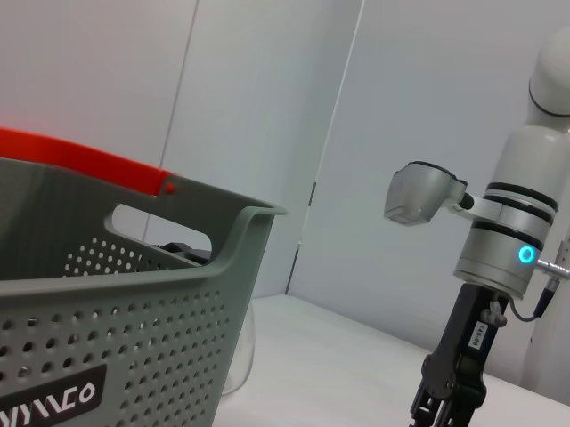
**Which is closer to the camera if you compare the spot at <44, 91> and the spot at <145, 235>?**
The spot at <44, 91>

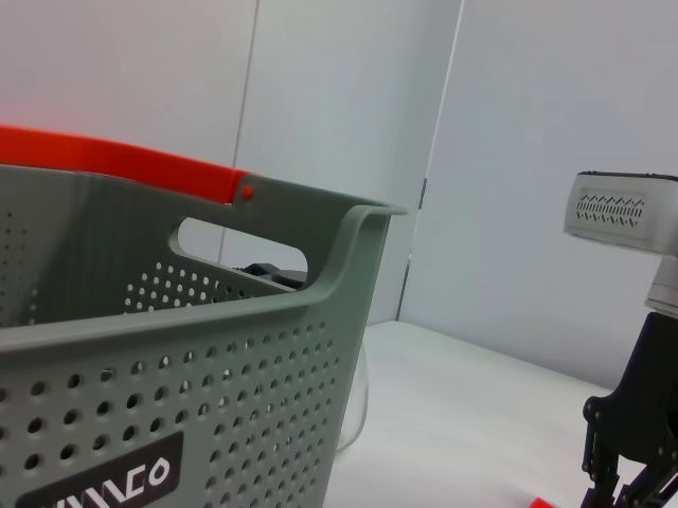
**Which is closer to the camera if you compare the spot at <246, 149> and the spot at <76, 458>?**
The spot at <76, 458>

